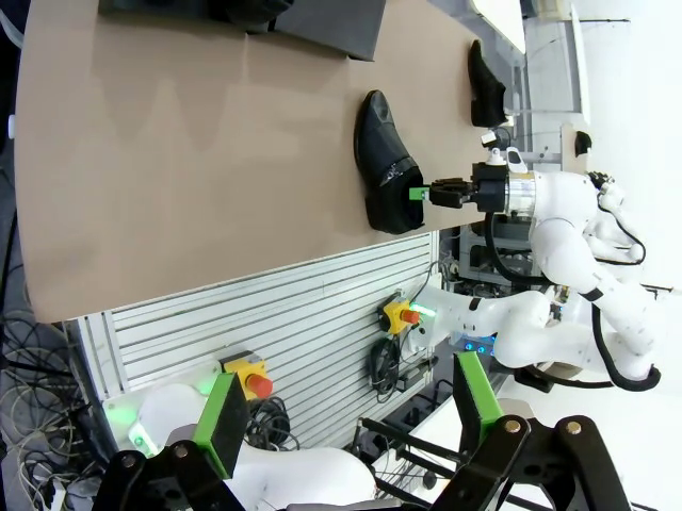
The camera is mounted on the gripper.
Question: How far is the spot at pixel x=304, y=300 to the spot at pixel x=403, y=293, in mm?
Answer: 385 mm.

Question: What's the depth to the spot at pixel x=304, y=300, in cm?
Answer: 85.2 cm.

